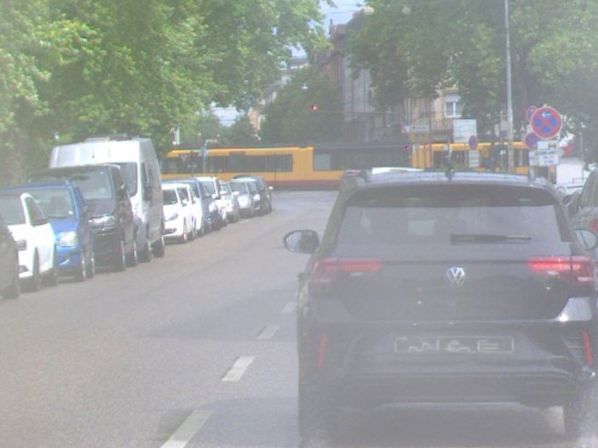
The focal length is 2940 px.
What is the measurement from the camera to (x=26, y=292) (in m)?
37.5

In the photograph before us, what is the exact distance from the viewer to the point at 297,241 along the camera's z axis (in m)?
15.7

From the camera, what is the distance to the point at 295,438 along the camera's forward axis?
1573 cm

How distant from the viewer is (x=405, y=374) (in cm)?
1572

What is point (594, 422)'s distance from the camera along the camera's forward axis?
1580 cm
